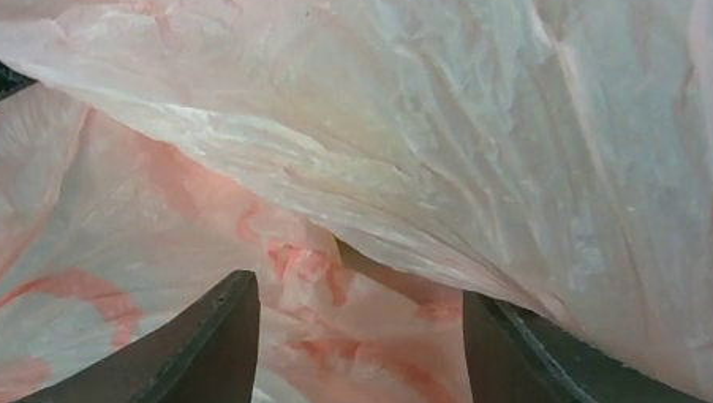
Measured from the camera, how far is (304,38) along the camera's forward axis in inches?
6.34

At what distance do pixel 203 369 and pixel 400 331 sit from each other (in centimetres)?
7.9

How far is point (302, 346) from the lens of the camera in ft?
0.570

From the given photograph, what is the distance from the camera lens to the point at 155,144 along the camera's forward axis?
200 millimetres

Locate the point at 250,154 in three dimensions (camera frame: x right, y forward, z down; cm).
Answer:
(-2.3, 14.9, -1.0)

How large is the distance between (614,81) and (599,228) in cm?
3.3

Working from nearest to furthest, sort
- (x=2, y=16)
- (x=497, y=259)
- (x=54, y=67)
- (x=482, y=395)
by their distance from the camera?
(x=482, y=395), (x=497, y=259), (x=54, y=67), (x=2, y=16)

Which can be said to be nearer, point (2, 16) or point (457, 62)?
point (457, 62)

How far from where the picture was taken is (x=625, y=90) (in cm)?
14.8

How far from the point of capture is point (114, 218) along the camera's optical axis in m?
0.203

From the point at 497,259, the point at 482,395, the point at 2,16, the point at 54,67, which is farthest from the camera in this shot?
the point at 2,16

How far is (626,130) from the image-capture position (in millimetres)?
147

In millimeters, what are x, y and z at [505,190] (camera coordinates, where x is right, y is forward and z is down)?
(32, 146, -2)

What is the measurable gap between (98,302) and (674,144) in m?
0.158

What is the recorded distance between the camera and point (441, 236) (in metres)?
0.144

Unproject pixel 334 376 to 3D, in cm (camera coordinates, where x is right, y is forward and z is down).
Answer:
(-0.5, 17.1, 4.4)

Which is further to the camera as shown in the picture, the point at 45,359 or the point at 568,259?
the point at 45,359

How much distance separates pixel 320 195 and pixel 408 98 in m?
0.030

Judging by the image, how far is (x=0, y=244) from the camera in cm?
19.9

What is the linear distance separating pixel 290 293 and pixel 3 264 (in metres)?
0.089

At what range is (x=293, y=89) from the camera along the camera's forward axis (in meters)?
0.158

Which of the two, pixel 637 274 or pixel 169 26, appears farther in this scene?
pixel 169 26

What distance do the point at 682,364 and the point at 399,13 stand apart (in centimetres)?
9.7
